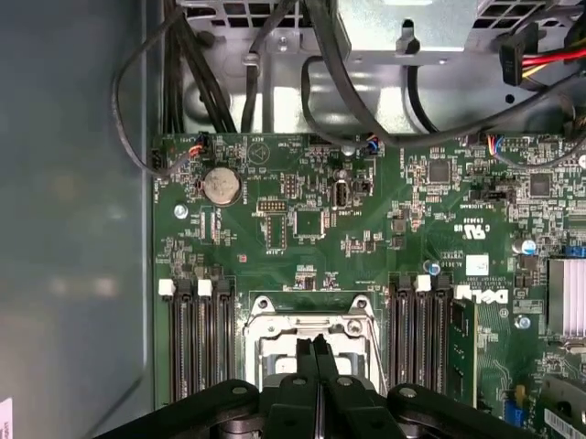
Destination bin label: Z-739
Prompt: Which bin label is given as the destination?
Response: Z-739

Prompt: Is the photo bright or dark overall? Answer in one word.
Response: Bright

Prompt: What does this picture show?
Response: It shows a black gripper over a green computer motherboard inside a metal case.

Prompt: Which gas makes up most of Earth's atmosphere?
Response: Nitrogen

Prompt: Between the surface at [216, 241] and the surface at [319, 40], which is nearer the lens?
Response: the surface at [319, 40]

Prompt: Tell me how far it is between the motherboard seen at [365, 265] and the surface at [319, 40]. (in metres) No need to be exact.
Response: 0.12 m

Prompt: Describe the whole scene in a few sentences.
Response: A green circuit board sits inside a metal computer chassis, seen from above, with black cables running along the top. A metal processor socket frame is near the bottom center, with memory slots on both sides of it. A black gripper reaches in from the bottom edge, and a plain grey surface fills the left side.

Prompt: From the camera, how far is the surface at [353, 166] in metres? No need to be exact.
Response: 0.20 m

